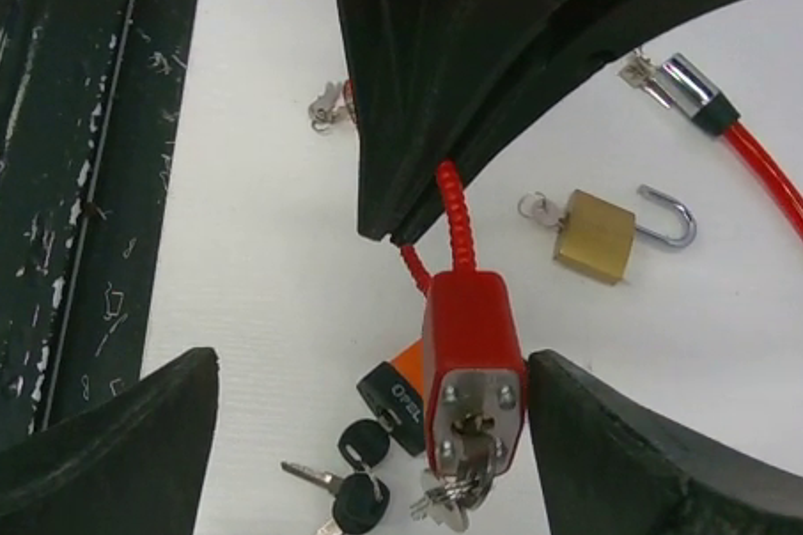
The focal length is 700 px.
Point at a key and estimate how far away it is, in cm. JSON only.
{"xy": [364, 441], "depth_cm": 32.9}
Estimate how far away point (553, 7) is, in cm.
13.8
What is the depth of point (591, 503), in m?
0.108
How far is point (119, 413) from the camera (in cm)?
10.6
